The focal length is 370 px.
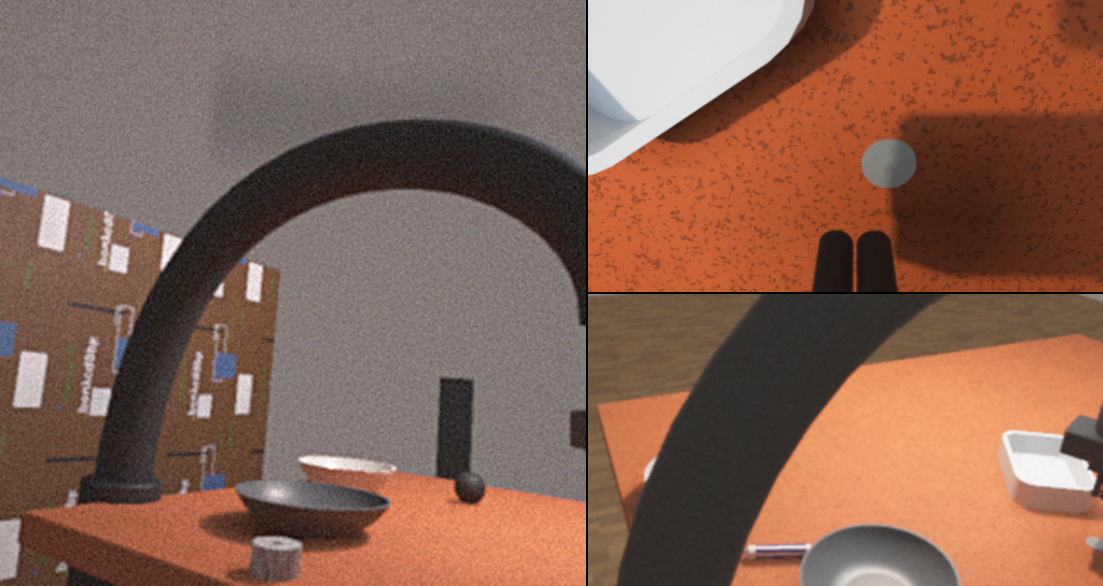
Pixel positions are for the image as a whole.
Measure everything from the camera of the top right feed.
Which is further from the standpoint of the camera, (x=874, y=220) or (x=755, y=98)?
(x=874, y=220)

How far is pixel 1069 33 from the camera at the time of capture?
0.126 metres

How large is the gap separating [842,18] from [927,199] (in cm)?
8.0

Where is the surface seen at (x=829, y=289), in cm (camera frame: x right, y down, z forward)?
(-0.3, 2.8, 7.1)

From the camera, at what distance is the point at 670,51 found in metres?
0.127

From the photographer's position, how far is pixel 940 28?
126 mm

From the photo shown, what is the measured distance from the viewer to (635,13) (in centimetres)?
12.2

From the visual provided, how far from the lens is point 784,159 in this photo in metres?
0.147

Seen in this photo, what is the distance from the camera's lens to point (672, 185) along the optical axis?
15.2 cm

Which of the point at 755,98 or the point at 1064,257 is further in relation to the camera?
the point at 1064,257

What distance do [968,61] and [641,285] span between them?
175 millimetres

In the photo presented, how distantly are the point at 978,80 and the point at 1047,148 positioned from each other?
0.041 meters

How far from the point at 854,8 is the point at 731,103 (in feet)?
0.184

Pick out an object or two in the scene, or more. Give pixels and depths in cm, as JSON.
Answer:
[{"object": "coin", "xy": [888, 162], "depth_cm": 14.5}]

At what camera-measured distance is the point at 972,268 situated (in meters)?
0.169

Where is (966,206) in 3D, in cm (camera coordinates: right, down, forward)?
(5.1, 2.5, 15.5)

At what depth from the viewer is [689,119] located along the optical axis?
0.140m
